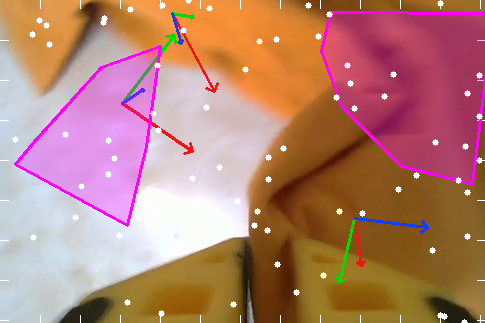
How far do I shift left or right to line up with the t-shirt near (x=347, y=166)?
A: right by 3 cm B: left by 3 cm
A
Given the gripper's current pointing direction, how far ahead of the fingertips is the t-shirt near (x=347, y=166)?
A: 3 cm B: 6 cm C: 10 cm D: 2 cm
B
